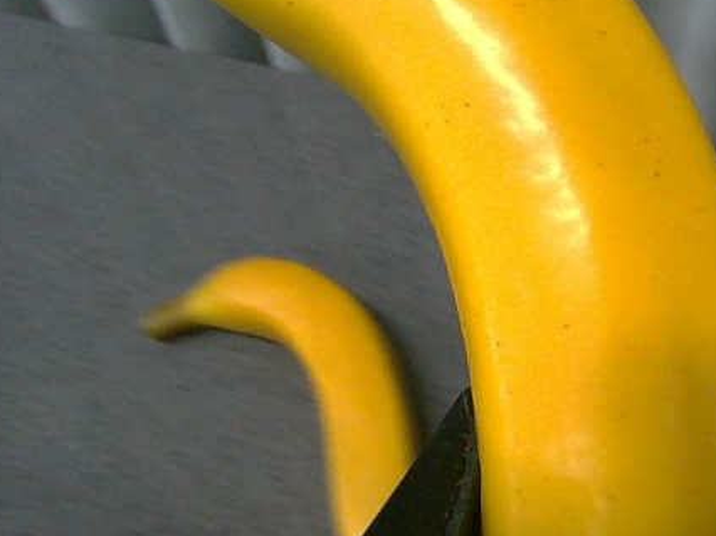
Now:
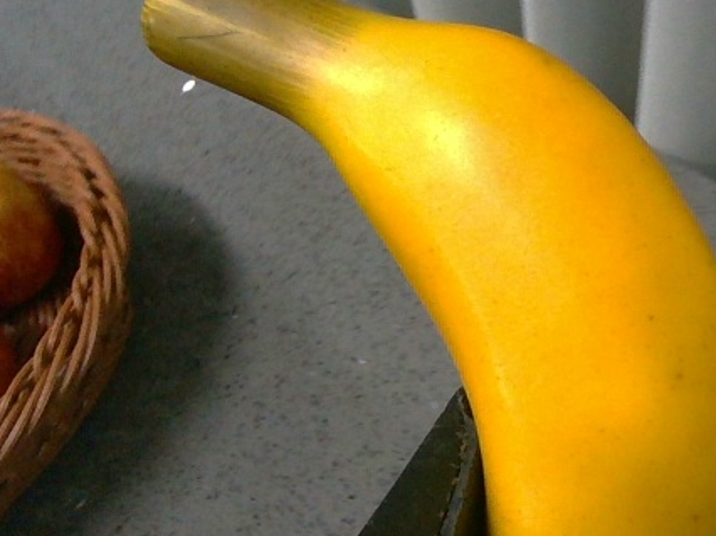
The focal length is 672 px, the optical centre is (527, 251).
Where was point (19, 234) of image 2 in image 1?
out of view
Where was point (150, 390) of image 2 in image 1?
out of view
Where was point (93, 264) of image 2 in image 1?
out of view
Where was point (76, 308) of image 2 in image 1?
out of view
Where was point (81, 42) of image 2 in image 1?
out of view
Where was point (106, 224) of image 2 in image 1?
out of view
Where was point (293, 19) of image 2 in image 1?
moved
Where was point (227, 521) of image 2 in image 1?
out of view
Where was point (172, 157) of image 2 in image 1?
out of view
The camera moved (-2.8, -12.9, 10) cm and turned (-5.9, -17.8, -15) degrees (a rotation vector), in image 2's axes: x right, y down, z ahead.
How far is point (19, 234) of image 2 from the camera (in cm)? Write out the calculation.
In image 1: out of view, so can't triangulate
Depth by eye ≈ 31.2 cm
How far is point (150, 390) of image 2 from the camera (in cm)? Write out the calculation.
In image 1: out of view, so can't triangulate
Depth by eye ≈ 32.3 cm
